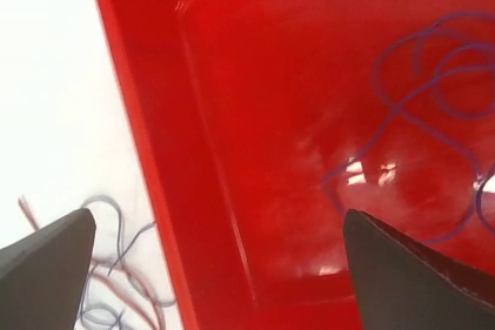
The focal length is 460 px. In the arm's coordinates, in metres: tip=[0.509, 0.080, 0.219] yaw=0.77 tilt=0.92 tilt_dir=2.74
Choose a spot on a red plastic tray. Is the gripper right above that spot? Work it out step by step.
Red plastic tray: pixel (253, 13)
Spot straight below the gripper: (346, 174)
Error right in the image ≈ -0.071 m
Error up in the image ≈ 0.122 m
Image right, in the arm's axes = (cos(yaw), sin(yaw)) = (cos(0.77), sin(0.77)) = (0.718, 0.696)
Image up, in the arm's axes = (-sin(yaw), cos(yaw)) = (-0.696, 0.718)
Move = error right * image right + error up * image up = -0.071 * (0.718, 0.696) + 0.122 * (-0.696, 0.718) = (-0.136, 0.038) m
New position = tip + move = (0.509, 0.080) + (-0.136, 0.038) = (0.373, 0.118) m
Distance to move = sqrt((-0.136)^2 + 0.038^2) = 0.141 m
Lined up (within 0.02 m)? 0.141 >= 0.02, so no
